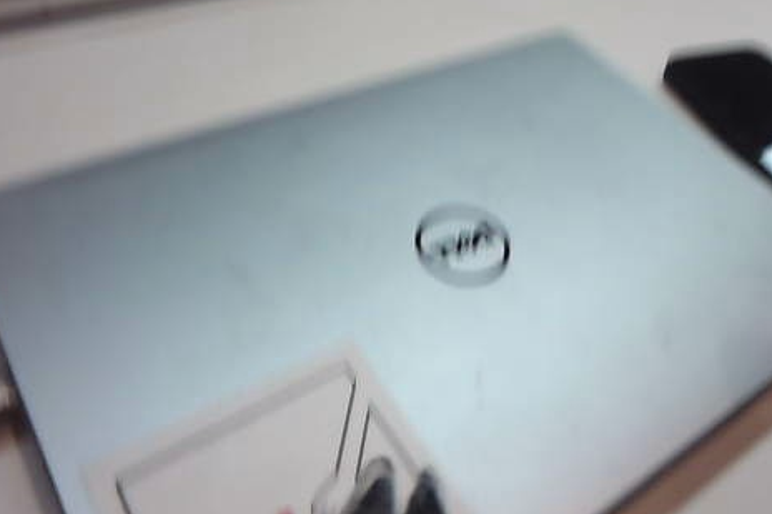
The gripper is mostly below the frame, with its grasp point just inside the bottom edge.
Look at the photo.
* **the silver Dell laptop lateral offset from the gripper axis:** right by 1.8 in
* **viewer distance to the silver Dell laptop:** 12.2 in
